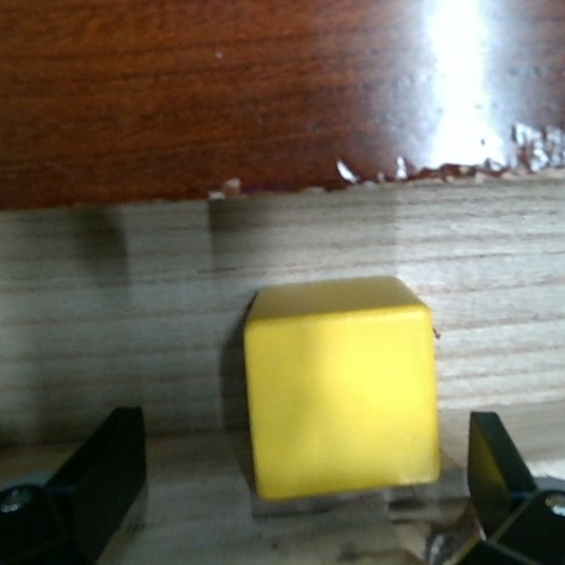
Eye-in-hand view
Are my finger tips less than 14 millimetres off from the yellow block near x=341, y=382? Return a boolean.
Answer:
False
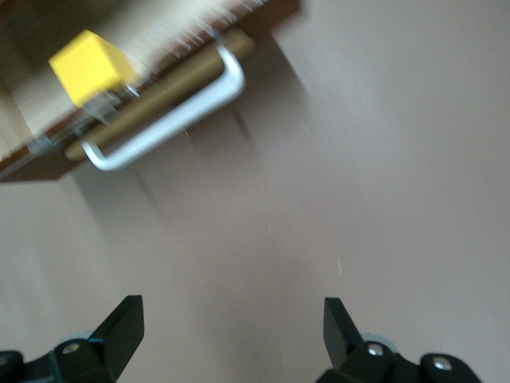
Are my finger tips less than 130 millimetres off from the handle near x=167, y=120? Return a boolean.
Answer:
False
